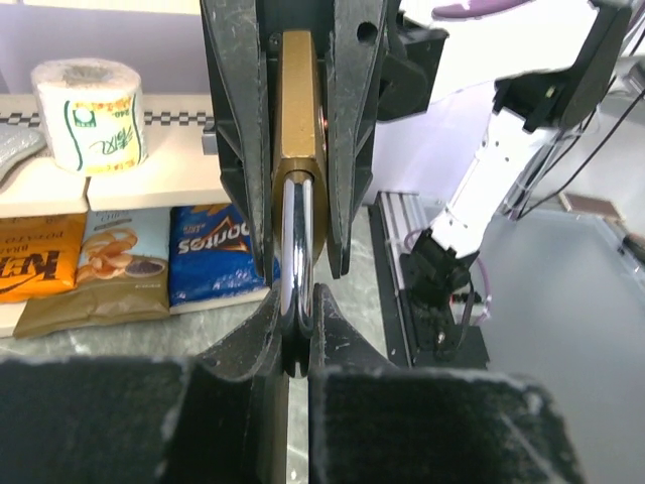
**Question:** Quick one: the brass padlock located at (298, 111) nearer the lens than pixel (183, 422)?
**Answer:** no

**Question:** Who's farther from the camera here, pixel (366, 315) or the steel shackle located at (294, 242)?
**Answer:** pixel (366, 315)

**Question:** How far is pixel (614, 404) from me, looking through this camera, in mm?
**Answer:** 578 mm

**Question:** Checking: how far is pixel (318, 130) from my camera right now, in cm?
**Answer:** 11.7 cm

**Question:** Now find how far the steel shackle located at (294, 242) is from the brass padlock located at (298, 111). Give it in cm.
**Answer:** 3.8 cm

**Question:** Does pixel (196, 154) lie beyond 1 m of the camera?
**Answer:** no

